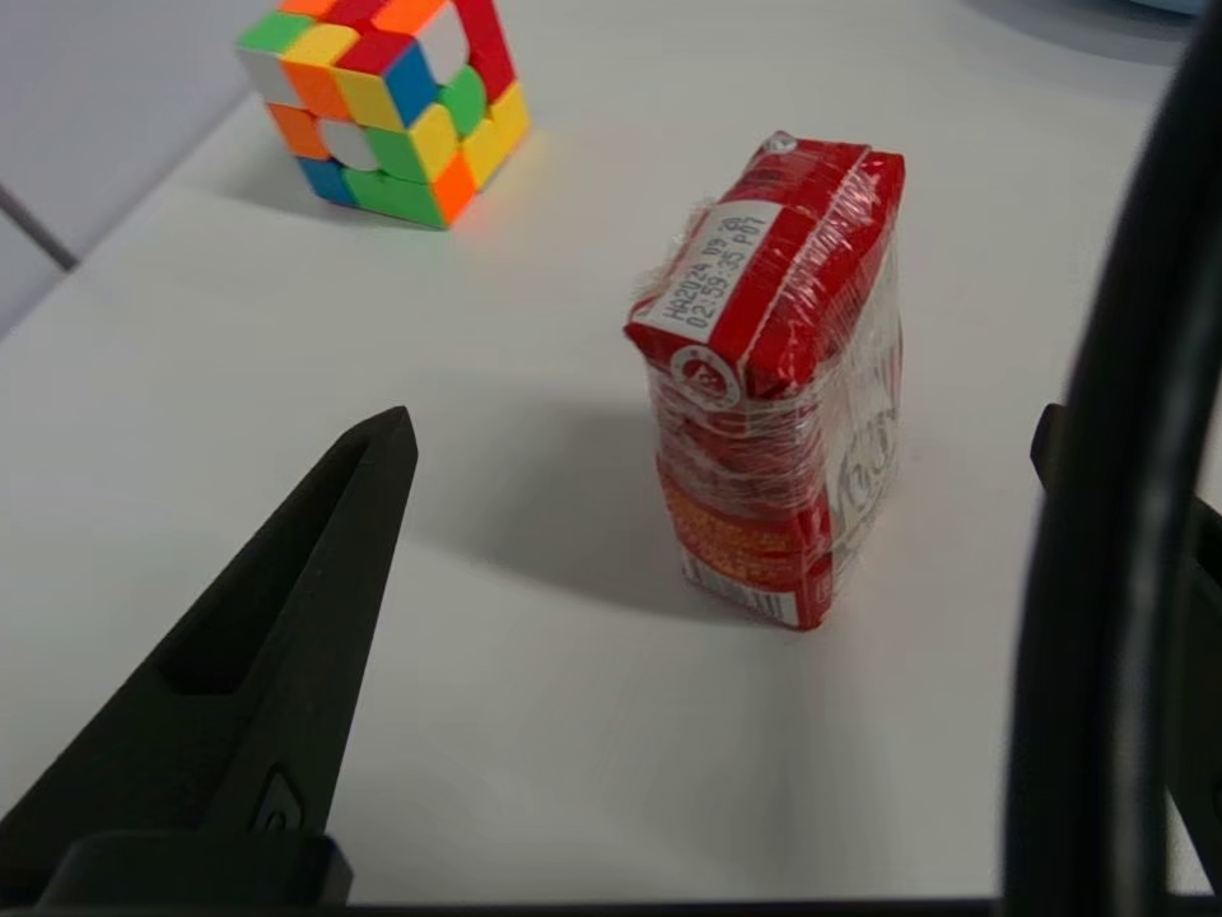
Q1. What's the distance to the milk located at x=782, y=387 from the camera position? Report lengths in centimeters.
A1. 11.5 centimetres

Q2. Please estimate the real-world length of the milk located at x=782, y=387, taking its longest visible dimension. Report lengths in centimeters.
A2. 9.3 centimetres

